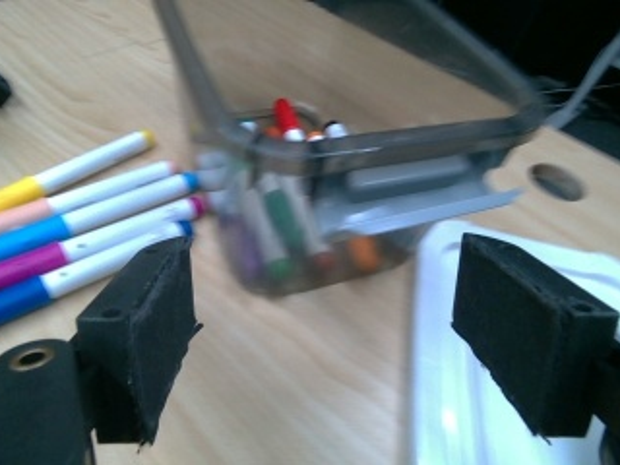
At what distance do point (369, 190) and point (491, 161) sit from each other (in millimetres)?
63

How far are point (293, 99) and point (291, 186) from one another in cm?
25.4

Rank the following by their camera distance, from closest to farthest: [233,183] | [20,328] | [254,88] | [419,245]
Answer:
[233,183] < [20,328] < [419,245] < [254,88]

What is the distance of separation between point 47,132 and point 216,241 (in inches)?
6.71

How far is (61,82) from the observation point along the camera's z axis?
1.185ft

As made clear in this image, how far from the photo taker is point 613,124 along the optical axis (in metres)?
1.813

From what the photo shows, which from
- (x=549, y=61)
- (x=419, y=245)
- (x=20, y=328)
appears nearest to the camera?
(x=20, y=328)

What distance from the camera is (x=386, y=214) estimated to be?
0.166m

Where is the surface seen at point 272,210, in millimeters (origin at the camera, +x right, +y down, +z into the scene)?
(-16, -9, 179)

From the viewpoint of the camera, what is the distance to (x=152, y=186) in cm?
27.9

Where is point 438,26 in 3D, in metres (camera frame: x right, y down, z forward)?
(0.076, -0.122, 0.252)

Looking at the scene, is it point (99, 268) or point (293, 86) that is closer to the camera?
point (99, 268)

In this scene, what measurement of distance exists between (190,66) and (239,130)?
47 mm

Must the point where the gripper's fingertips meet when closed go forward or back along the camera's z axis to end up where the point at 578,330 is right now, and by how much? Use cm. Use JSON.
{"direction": "back", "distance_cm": 4.6}

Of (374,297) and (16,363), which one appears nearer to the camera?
(16,363)

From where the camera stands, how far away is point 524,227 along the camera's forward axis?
0.336 m

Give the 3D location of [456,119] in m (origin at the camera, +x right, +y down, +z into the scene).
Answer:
(0.086, -0.067, 0.254)

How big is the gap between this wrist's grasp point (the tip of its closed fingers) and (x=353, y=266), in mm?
148

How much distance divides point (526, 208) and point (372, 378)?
21.0 cm

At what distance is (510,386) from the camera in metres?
0.080

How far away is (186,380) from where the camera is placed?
216 millimetres

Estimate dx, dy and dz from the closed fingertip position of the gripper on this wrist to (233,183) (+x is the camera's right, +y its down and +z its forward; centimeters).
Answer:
(-3.7, -2.8, 6.9)

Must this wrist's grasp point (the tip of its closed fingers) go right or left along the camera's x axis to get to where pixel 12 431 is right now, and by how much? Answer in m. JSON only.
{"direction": "left", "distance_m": 0.039}

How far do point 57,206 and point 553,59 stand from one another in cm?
221.8

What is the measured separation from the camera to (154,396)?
0.228 ft

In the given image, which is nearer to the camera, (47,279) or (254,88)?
(47,279)

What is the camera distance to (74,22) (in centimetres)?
43.1
